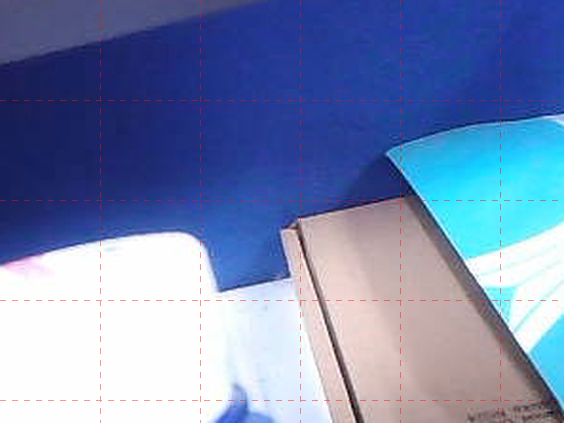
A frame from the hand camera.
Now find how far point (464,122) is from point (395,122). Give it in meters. They're about 0.030 m apart.
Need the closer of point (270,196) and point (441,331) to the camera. The closer one is point (441,331).
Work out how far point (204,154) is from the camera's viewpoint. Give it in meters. About 0.362 m.
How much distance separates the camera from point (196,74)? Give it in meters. Point (196,74) sits about 0.341 m away.
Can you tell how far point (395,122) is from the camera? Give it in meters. 0.370 m or so.
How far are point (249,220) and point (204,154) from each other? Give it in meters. 0.041 m
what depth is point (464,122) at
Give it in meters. It's roughly 0.376 m from the lens.
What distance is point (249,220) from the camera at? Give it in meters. 0.386 m from the camera.
